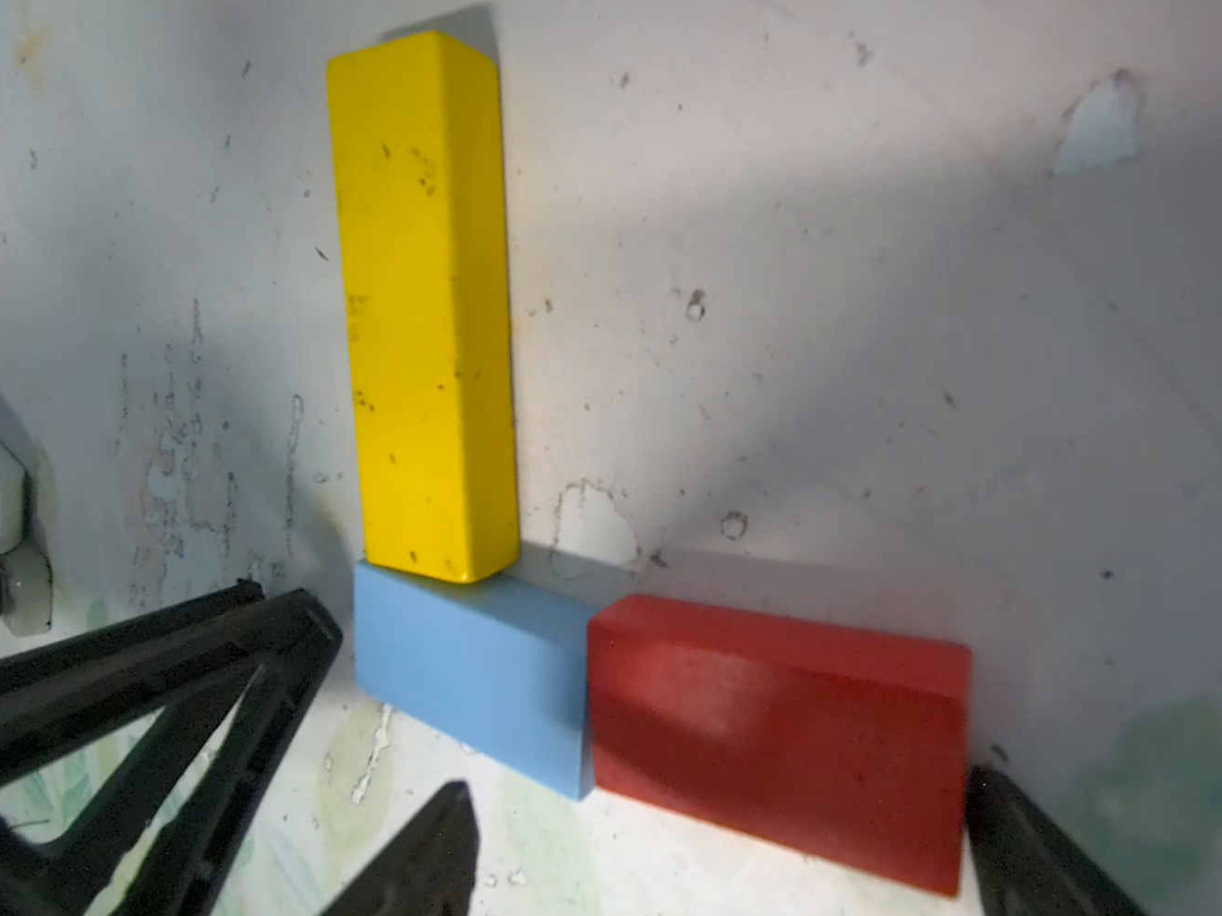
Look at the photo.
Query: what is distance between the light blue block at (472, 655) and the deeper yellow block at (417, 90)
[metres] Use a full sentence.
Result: Measured in 3D, the distance from the light blue block at (472, 655) to the deeper yellow block at (417, 90) is 0.09 metres.
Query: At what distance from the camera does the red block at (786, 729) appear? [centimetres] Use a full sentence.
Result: From where the picture was taken, the red block at (786, 729) is about 9 centimetres away.
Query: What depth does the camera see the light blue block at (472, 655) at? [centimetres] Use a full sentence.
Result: The light blue block at (472, 655) sits 12 centimetres from the camera.
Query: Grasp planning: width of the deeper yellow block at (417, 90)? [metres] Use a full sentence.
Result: Measured across, the deeper yellow block at (417, 90) comes to 0.03 metres.
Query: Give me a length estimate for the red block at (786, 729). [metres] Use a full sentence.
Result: Judging from the image, the red block at (786, 729) is about 0.06 metres long.
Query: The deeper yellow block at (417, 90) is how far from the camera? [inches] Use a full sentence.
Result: Measured from the camera, the deeper yellow block at (417, 90) is 4 inches away.
